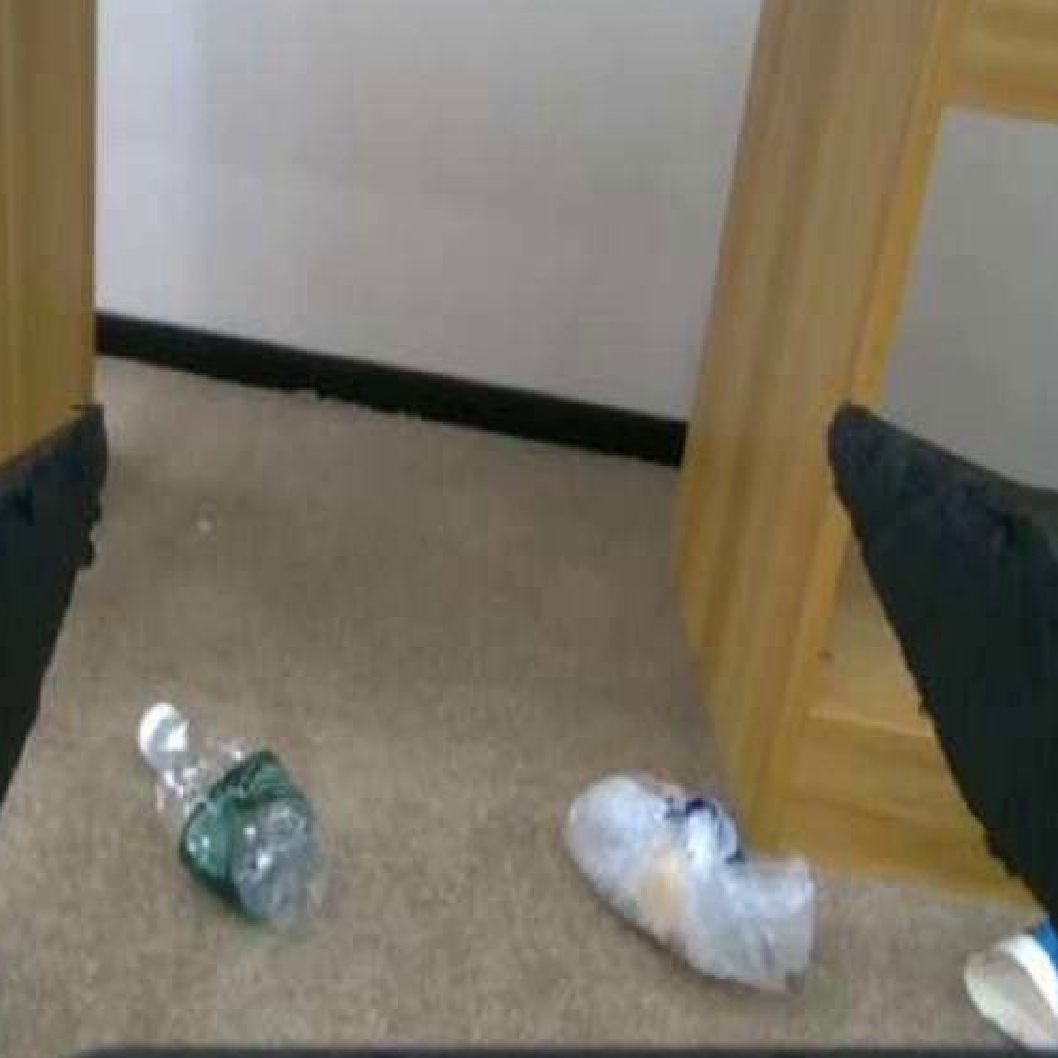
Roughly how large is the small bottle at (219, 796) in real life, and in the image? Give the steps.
Real span ≈ 15.4 cm
Edge pixels: (154, 704), (302, 911)
Apparent span = sqrt((302 - 154)^2 + (911 - 704)^2) = 254 px
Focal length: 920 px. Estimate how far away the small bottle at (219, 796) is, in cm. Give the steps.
Distance = focal length * real span / apparent span = 920 * 15.4 / 254 = 55.8 cm
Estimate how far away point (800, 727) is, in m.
0.59
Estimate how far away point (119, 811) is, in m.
0.59
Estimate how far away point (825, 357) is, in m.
0.59
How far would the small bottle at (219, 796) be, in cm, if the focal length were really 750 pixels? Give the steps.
Distance = focal length * real span / apparent span = 750 * 15.4 / 254 = 45.5 cm
